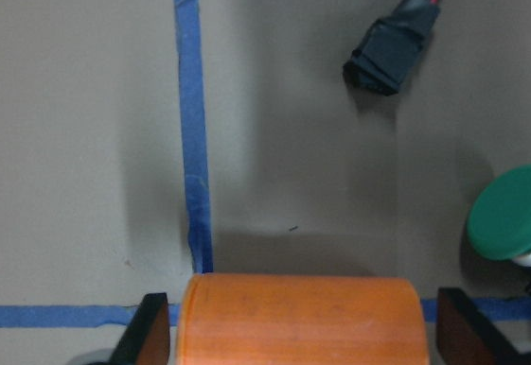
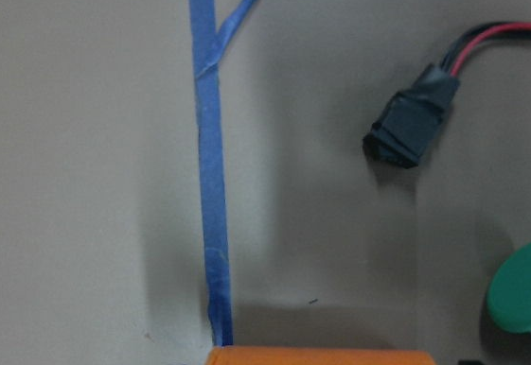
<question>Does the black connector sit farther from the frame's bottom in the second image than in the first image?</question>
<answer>no</answer>
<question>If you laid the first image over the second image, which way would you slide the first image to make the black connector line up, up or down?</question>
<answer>down</answer>
